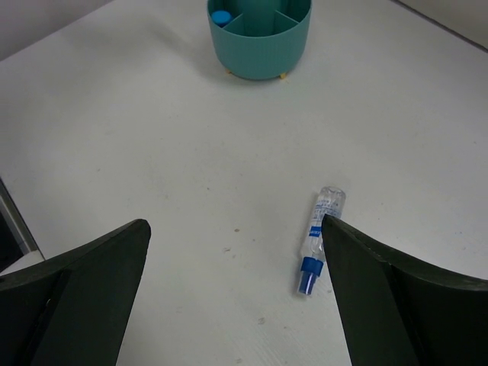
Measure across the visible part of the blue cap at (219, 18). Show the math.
Real span ≈ 2.7 cm
Edges: (211, 18), (231, 18)
Span in pixels = 231 - 211 = 20 px
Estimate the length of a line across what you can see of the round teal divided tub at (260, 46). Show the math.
Real span ≈ 13.4 cm
Edges: (213, 40), (306, 40)
Span in pixels = 306 - 213 = 93 px
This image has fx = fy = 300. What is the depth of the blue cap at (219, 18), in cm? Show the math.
Depth = focal length × real span / span in pixels = 300 × 2.7 / 20 = 40.5 cm
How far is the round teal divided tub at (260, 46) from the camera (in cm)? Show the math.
Depth = focal length × real span / span in pixels = 300 × 13.4 / 93 = 43.2 cm
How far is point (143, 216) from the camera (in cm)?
39.5
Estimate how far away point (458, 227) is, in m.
0.364
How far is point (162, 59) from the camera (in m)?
0.516
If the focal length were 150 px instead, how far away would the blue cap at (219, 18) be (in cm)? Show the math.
Depth = focal length × real span / span in pixels = 150 × 2.7 / 20 = 20.2 cm
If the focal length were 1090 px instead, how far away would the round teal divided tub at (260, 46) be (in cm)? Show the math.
Depth = focal length × real span / span in pixels = 1090 × 13.4 / 93 = 157.1 cm
